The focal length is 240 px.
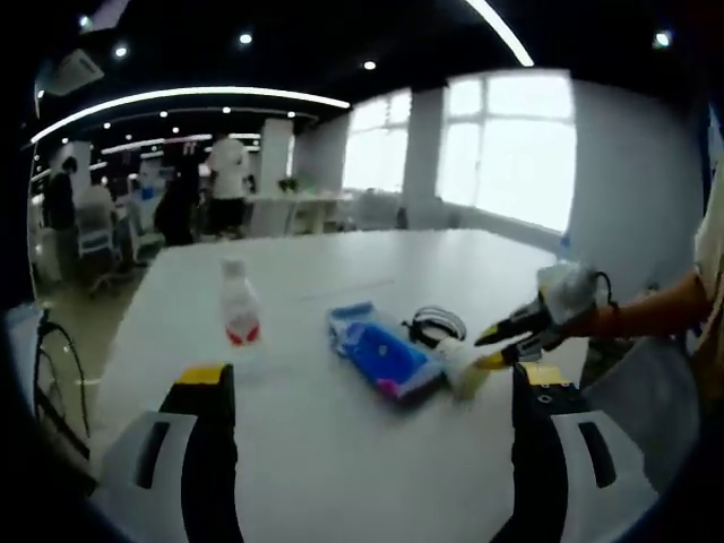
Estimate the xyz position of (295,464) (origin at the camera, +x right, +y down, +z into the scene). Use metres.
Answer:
(-0.079, 0.207, 0.176)

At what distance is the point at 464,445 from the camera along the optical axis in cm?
21.4

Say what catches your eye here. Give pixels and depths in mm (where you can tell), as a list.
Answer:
- sleeve [710, 251]
- packet [379, 351]: 335 mm
- clear water bottle [238, 317]

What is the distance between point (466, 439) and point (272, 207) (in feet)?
5.349

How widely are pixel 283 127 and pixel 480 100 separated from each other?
4.479 meters

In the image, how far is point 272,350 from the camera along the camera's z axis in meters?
0.351

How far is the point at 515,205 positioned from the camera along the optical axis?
2134 millimetres

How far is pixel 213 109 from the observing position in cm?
327.7

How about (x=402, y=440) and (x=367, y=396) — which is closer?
(x=402, y=440)

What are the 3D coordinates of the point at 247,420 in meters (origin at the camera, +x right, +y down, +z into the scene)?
(-0.149, 0.185, 0.215)

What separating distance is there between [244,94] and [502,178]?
15.994ft

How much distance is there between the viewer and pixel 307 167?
5.824 metres

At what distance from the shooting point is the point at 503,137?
2.057 metres

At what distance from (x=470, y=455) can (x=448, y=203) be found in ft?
9.603

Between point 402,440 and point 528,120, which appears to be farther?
point 528,120

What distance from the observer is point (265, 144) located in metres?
4.633

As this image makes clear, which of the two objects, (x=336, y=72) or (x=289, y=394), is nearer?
(x=289, y=394)

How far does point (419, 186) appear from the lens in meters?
3.165
